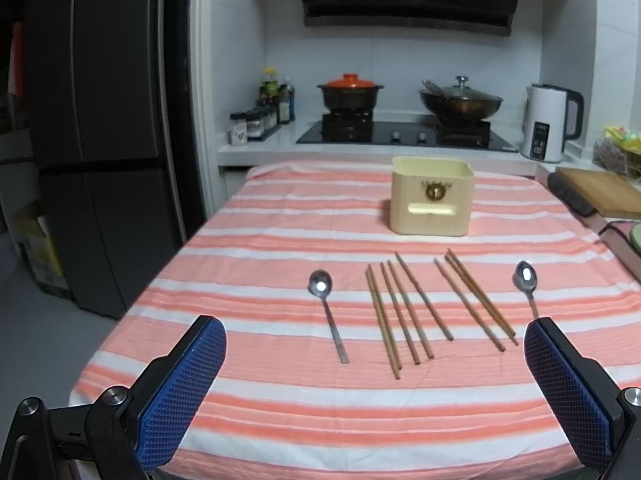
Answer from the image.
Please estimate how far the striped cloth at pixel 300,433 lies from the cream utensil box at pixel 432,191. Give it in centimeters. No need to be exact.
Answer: Roughly 49 cm in a straight line.
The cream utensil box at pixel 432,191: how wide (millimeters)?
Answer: Approximately 157 mm.
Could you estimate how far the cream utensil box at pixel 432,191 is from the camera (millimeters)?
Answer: 667 mm.
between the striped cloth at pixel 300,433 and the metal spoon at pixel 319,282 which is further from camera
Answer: I'd go with the metal spoon.
